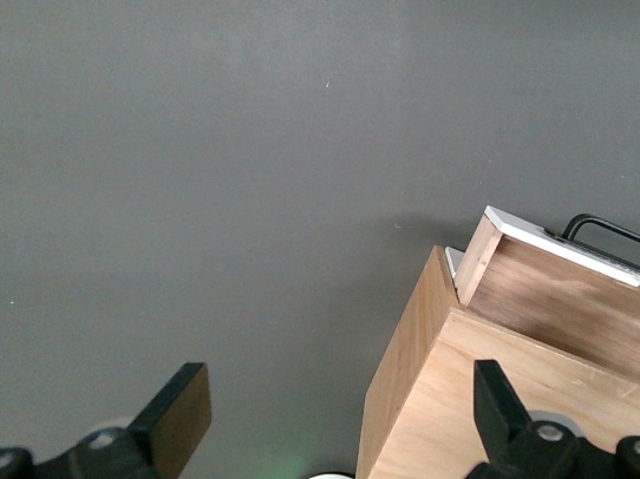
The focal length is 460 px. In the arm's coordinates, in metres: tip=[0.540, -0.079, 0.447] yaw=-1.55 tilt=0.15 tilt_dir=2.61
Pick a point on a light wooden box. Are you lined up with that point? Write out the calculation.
Light wooden box: pixel (598, 346)
Spot straight below the gripper: (390, 193)
Error right in the picture ≈ 0.223 m
Error up in the picture ≈ -0.142 m
Picture right, in the arm's axes = (cos(yaw), sin(yaw)) = (cos(-1.55), sin(-1.55)) = (0.021, -1.000)
Picture up, in the arm's axes = (-sin(yaw), cos(yaw)) = (1.000, 0.021)
Move = error right × picture right + error up × picture up = 0.223 × (0.021, -1.000) + (-0.142) × (1.000, 0.021) = (-0.137, -0.226) m
New position = tip + move = (0.540, -0.079) + (-0.137, -0.226) = (0.403, -0.305) m
Distance to move = √((-0.137)² + (-0.226)²) = 0.264 m
Lined up (within 0.02 m)? 0.264 ≥ 0.02, so no
